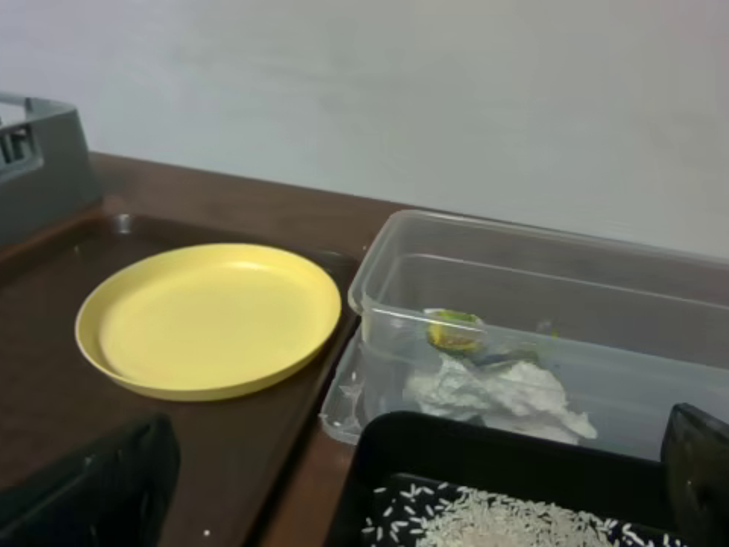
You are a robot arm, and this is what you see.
Counting only the direction the gripper points, the yellow plate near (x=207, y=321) is ahead of the jaw tips by 256 mm.
The side of the gripper that the yellow plate is on is the left.
